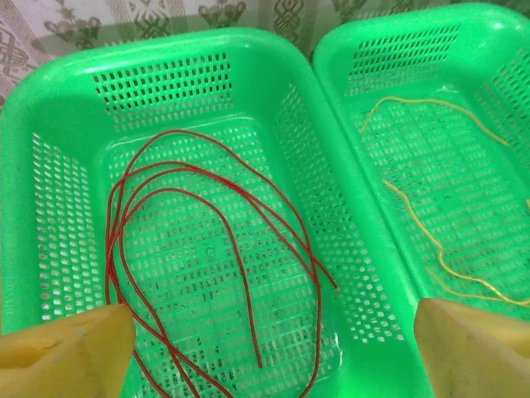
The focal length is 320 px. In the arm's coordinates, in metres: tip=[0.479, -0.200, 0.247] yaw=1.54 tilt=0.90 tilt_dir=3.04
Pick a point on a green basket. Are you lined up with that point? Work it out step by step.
Green basket: at (462, 54)
Where the gripper would land if lowered vertically: (250, 343)
Error right in the image ≈ 0.251 m
Error up in the image ≈ 0.317 m
Image right, in the arm's axes = (cos(yaw), sin(yaw)) = (cos(1.54), sin(1.54)) = (0.031, 1.000)
Image up, in the arm's axes = (-sin(yaw), cos(yaw)) = (-1.000, 0.031)
Move = error right * image right + error up * image up = 0.251 * (0.031, 1.000) + 0.317 * (-1.000, 0.031) = (-0.309, 0.261) m
Target = tip + move = (0.479, -0.200) + (-0.309, 0.261) = (0.170, 0.061) m
Length of the move = sqrt((-0.309)^2 + 0.261^2) = 0.404 m
Lined up (within 0.02 m)? 0.404 >= 0.02, so no
